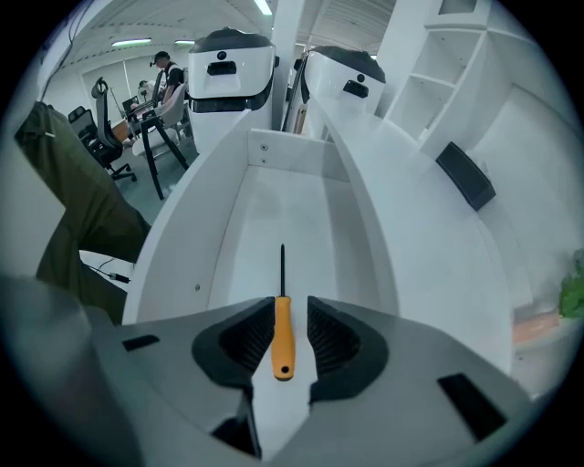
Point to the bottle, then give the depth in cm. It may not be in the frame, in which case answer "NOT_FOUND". NOT_FOUND
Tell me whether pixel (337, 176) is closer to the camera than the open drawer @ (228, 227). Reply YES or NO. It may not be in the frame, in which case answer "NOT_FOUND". NO
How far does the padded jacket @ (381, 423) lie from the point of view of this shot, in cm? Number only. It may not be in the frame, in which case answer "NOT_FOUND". NOT_FOUND
